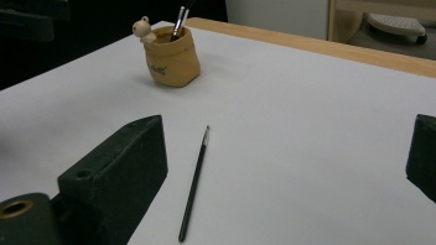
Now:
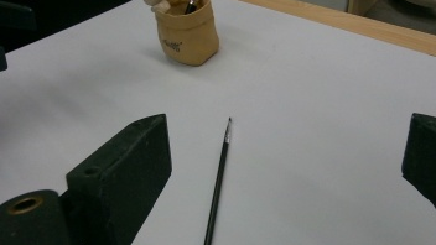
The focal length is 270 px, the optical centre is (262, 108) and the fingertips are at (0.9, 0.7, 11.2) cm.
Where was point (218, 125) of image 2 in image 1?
[197, 133]
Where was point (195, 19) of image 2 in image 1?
[177, 46]
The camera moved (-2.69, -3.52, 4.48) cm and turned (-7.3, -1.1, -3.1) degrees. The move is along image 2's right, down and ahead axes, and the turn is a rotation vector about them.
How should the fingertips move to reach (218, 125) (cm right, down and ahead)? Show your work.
Same point in image 1: (197, 133)
Lens distortion: small
Corrected for the turn = (197, 133) rotated by (7.3, 1.1, 3.1) degrees = (202, 95)
Parallax in y = 95 - 125 = -30 px
Pixels from centre = 95 - 108 = -13 px
Depth = (focal length * move down - pixels from centre * move ahead) / parallax = (270 * (-3.52) - (-13) * 4.48) / (-30) = (-950.4 - (-58.24)) / (-30) = -892.16 / (-30) = 29.7 cm
Right of the camera = (x - centre x) * depth / focal length = (218 - 262) * 29.7 / 270 = -4.8 cm
Down from the camera = (y - centre y) * depth / focal length = (125 - 108) * 29.7 / 270 = 1.9 cm
Offset = (right, down, depth) - fingertips = (-4.8, 1.9, 29.7) - (0.9, 0.7, 11.2) = (-5.7, 1.2, 18.5) cm
Between the fingers? no
